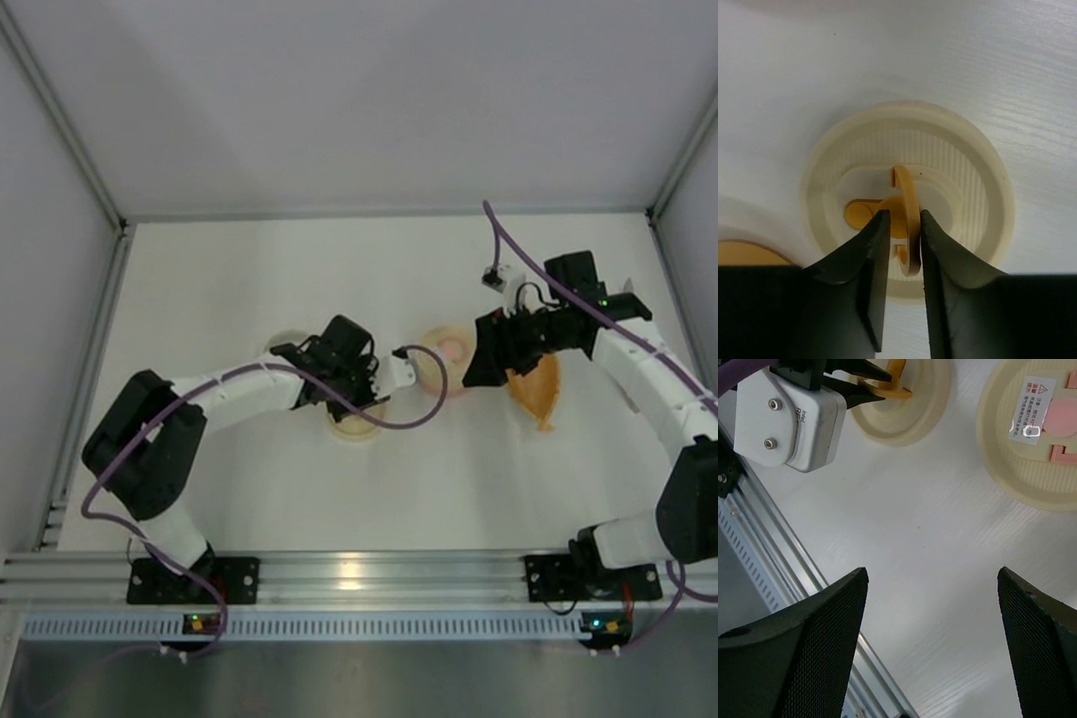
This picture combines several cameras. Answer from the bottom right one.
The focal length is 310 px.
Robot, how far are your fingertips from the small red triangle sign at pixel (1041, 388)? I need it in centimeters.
13.3
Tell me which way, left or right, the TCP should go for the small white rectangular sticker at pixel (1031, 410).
right
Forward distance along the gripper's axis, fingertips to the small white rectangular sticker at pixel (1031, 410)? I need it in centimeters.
10.0
